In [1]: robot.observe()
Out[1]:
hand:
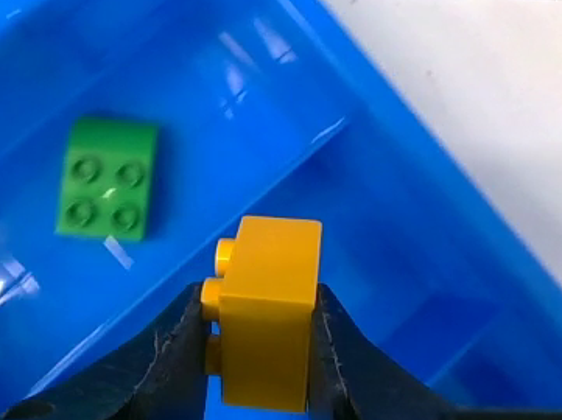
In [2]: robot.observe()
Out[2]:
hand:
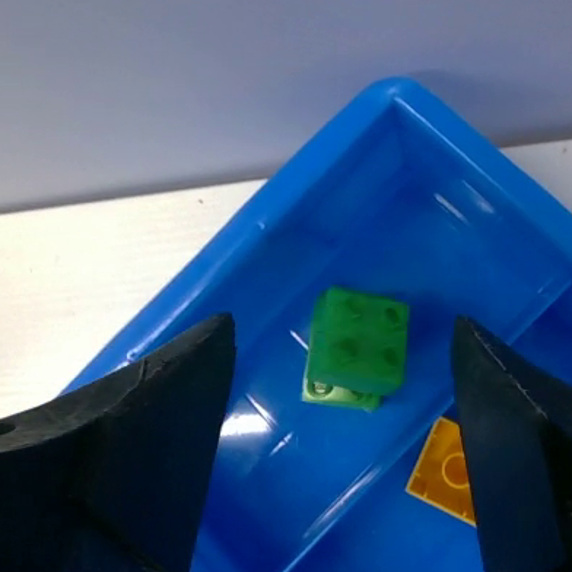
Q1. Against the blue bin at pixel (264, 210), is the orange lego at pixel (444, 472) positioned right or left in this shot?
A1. Right.

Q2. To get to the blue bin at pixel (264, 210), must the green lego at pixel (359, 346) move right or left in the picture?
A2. Left.

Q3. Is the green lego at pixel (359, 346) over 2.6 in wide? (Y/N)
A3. N.

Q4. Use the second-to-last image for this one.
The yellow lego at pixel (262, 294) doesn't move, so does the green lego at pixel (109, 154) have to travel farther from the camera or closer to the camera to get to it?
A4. Closer.

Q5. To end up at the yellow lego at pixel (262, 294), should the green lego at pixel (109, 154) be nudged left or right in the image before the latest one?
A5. Right.

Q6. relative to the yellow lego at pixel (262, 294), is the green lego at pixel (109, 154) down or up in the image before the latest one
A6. Up.

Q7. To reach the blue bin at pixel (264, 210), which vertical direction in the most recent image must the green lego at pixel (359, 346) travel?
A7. Up.

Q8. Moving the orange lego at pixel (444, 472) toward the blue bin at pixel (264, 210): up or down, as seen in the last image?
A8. Up.

